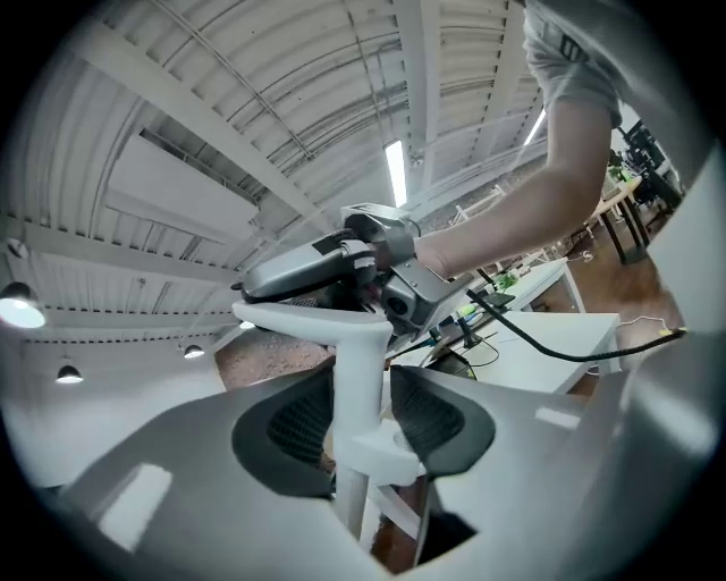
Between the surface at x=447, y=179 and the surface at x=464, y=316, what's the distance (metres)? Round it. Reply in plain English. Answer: Looks like 2.9 metres.
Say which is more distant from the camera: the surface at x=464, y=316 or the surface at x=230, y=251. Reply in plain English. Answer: My answer is the surface at x=230, y=251.
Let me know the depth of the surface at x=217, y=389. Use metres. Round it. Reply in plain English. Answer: Depth: 3.8 metres.
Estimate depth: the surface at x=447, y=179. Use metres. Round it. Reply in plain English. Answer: The depth is 2.8 metres.
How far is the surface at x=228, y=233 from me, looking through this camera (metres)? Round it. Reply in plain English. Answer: 1.7 metres or so.
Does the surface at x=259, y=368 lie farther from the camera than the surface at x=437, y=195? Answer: Yep.
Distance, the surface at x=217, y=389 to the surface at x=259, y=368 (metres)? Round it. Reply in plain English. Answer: About 1.9 metres, straight-line.
